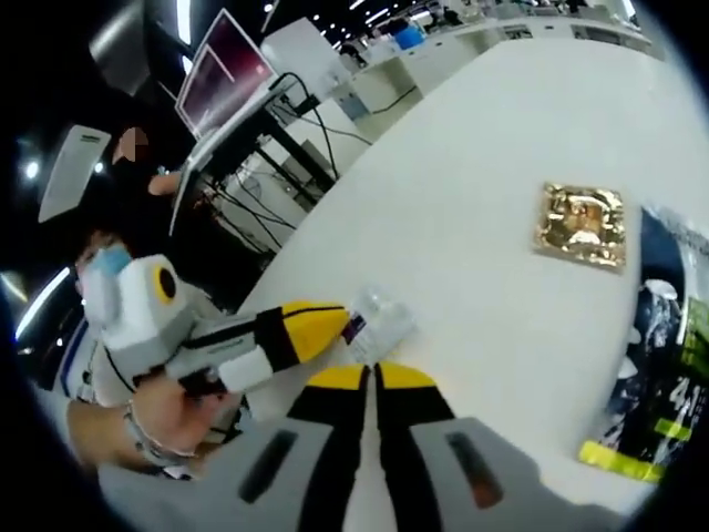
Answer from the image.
From the lens, the bottle at (379, 325) is about 14.2 centimetres away.
Between the bottle at (379, 325) and pixel (290, 295), the distance is 13.2 centimetres.
The distance from the camera to pixel (415, 82) is 214.9 centimetres.
Pixel (215, 331) appears at a camera distance of 13.7 centimetres.
The additional distance from the camera to pixel (290, 295), beyond pixel (528, 171), is 9.7 centimetres.
